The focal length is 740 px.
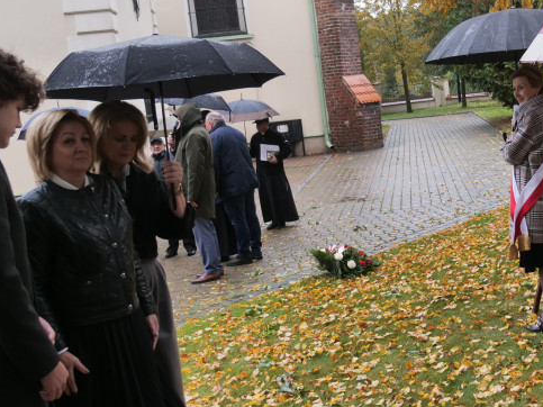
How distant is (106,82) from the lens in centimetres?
431

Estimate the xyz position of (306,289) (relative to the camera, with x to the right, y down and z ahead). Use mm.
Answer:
(398, 945, 8171)

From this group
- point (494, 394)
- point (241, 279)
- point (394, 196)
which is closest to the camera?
point (494, 394)

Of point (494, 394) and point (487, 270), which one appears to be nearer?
point (494, 394)

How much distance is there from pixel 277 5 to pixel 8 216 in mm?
19899

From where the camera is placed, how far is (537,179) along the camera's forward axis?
5031 millimetres

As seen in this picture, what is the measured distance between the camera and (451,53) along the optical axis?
591cm

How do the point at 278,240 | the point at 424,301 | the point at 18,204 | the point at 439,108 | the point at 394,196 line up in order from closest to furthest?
the point at 18,204, the point at 424,301, the point at 278,240, the point at 394,196, the point at 439,108

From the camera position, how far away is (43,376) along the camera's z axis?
8.89 feet

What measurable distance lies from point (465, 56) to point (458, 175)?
934cm

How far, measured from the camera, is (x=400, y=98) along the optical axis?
166 feet

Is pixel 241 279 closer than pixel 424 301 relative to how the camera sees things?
No

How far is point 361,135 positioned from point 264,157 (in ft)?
34.7

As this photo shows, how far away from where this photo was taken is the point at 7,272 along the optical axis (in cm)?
261

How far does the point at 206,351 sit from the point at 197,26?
17130mm

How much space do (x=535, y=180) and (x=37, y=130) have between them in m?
3.33

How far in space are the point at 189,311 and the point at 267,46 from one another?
15.0m

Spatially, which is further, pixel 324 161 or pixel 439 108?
pixel 439 108

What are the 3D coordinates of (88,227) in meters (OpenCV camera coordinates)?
(-0.77, 0.10, 3.33)

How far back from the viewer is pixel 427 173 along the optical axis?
1585 cm

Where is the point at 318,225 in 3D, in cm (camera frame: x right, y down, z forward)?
(77, 35, 1182)

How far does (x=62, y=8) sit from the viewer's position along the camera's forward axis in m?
13.7

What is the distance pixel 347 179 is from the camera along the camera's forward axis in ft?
54.2
